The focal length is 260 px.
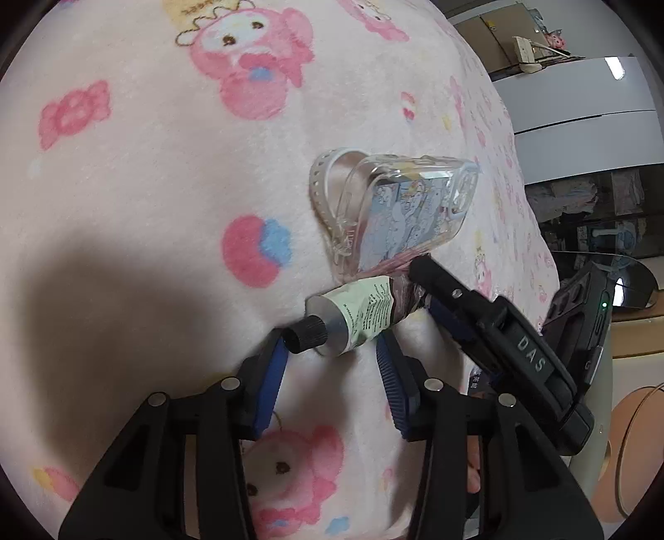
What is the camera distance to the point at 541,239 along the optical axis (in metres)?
0.950

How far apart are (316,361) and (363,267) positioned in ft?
0.170

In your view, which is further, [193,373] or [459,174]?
[459,174]

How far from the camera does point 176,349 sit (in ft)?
0.242

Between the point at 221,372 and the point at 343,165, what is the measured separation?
0.343 feet

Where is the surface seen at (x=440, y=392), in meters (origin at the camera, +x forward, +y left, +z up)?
(0.070, -0.035, -0.039)

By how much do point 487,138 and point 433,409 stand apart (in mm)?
589

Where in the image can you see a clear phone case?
(407, 212)

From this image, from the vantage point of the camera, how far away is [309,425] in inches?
4.09

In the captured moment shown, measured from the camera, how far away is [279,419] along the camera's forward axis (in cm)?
9.6

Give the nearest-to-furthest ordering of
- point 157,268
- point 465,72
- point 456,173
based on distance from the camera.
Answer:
1. point 157,268
2. point 456,173
3. point 465,72

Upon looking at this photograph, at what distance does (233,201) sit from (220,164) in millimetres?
15

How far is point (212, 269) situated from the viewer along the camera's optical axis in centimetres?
8.2

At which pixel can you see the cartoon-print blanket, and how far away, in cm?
(124,207), 5.9 cm

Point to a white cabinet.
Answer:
(581, 104)

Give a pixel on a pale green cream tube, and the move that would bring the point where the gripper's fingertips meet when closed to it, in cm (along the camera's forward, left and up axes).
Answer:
(356, 315), offset (-1.7, -1.2, 1.5)

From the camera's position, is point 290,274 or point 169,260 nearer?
point 169,260

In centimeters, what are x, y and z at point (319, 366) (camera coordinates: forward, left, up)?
(11.3, 0.5, -4.4)

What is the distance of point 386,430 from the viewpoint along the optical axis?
14.2 cm

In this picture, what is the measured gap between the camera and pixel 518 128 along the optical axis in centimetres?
116.2

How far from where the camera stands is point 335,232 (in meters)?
0.118
